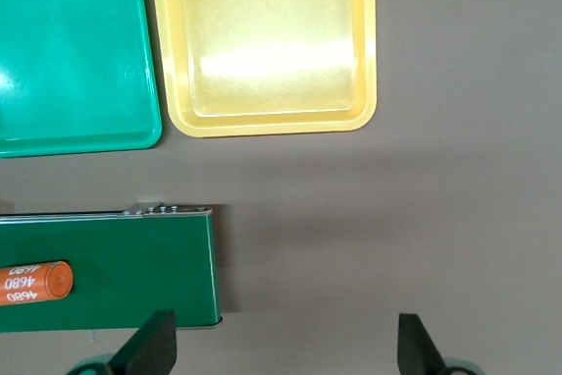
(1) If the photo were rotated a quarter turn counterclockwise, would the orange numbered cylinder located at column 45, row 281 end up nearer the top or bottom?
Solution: bottom
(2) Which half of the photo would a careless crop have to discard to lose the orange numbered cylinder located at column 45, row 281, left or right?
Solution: left
